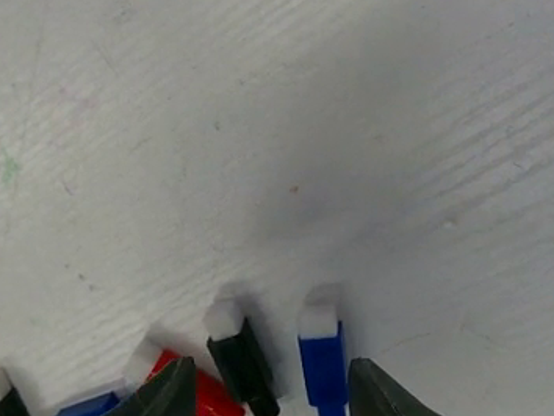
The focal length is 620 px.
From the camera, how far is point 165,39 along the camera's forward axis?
169 millimetres

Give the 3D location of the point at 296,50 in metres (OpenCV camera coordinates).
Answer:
(0.005, -0.041, 0.166)

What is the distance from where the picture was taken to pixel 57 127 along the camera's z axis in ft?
0.591

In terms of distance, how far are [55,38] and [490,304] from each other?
14.4cm

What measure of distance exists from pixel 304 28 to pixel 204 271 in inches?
2.96

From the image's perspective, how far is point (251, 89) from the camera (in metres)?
0.170

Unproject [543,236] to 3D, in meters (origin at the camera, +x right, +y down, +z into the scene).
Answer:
(0.075, 0.008, 0.171)

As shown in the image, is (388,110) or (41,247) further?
(41,247)

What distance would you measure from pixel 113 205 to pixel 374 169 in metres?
0.078

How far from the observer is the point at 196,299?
7.50 inches

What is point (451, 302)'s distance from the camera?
0.591 ft

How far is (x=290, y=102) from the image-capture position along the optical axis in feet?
0.557

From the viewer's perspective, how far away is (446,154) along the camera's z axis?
0.168 meters

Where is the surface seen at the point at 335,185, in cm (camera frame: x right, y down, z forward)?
(1.6, -0.6, 17.5)

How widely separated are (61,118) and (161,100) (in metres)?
0.030

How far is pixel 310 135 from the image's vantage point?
17.2 cm

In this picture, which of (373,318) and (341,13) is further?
(373,318)

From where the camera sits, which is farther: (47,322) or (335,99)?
(47,322)

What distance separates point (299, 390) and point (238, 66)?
0.333ft

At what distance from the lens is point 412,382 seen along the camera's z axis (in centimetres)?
18.9

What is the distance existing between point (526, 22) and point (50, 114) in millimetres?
130
